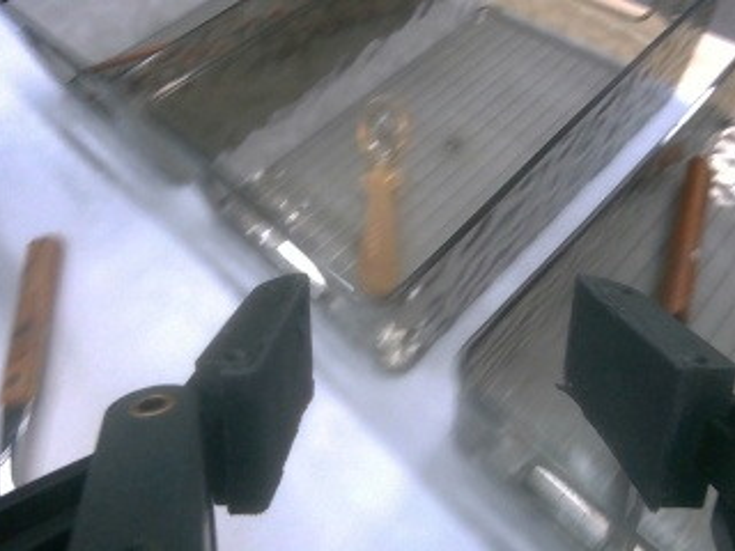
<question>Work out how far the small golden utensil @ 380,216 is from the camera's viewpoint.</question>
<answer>The depth of the small golden utensil @ 380,216 is 26.7 cm.</answer>
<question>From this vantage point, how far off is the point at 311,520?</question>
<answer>The point at 311,520 has a depth from the camera of 20.3 cm.</answer>
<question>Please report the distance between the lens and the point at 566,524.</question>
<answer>The estimated depth of the point at 566,524 from the camera is 17.0 cm.</answer>
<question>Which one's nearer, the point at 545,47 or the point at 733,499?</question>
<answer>In this photo, of the point at 545,47 and the point at 733,499, the one closer to the camera is the point at 733,499.</answer>
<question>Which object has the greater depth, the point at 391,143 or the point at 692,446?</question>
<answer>Between the point at 391,143 and the point at 692,446, the object deeper in the scene is the point at 391,143.</answer>
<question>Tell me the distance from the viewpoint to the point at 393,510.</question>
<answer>Along the camera's viewing axis, the point at 393,510 is 20.0 cm out.</answer>
